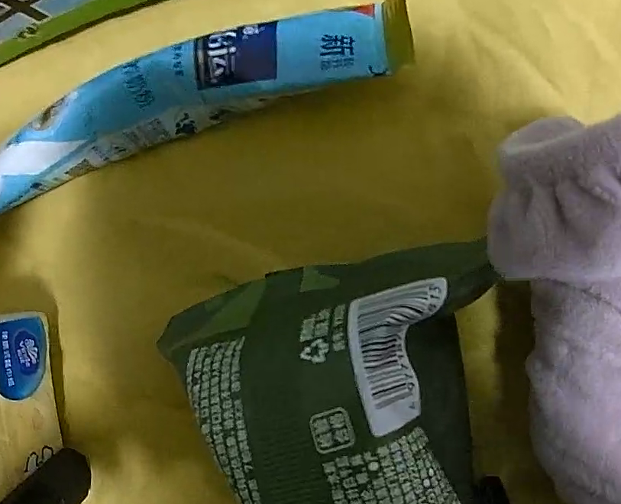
Compare the depth of pixel (75, 224) and pixel (357, 476); which is closer to the camera?
Answer:
pixel (357, 476)
Tell me if pixel (160, 165) is beyond 200mm from the camera.
Answer:
no
What's the range from the camera to pixel (195, 485) (millimeters)?
Answer:
115mm
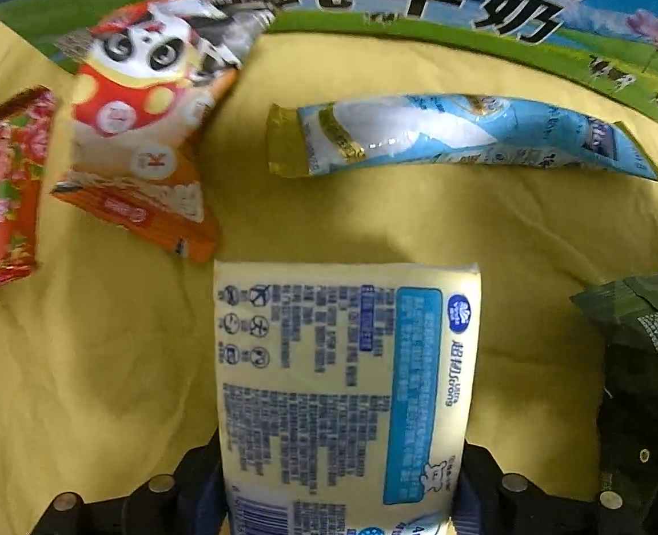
Compare the depth of pixel (395, 470) and pixel (403, 110); which is closer to the camera?
Answer:
pixel (395, 470)
Tell me if pixel (391, 460) is beyond 200mm from the camera.
Answer:
no
What's the range from the camera to pixel (248, 292) (millimeters)?
Answer:
75mm
